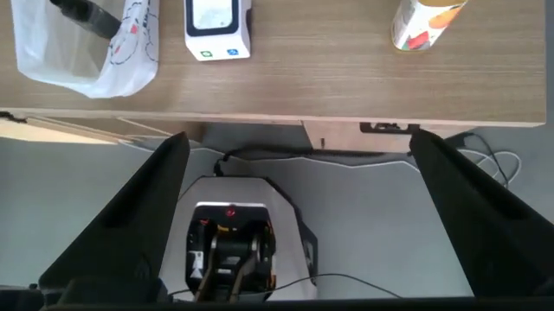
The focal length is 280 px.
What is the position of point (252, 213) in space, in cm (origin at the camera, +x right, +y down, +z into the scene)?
(-6.9, 20.4, 97.0)

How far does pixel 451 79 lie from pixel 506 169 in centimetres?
89.9

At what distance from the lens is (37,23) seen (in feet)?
1.422

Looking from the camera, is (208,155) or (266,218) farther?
(208,155)

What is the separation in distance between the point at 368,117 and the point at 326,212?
30.48 inches

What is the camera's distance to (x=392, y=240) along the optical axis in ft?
3.568

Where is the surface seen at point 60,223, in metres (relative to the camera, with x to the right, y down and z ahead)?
(-1.025, 0.332, 1.353)

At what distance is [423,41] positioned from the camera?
38.9 centimetres

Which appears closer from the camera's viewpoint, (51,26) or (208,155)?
(51,26)

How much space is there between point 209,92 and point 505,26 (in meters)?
0.464

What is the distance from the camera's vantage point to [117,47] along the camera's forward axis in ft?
1.392

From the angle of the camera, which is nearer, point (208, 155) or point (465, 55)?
point (465, 55)

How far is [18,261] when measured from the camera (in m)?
1.358

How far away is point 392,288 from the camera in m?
1.068

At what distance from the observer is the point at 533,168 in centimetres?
103.1

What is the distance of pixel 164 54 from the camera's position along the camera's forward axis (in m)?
0.509

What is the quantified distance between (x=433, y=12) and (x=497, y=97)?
0.182 m
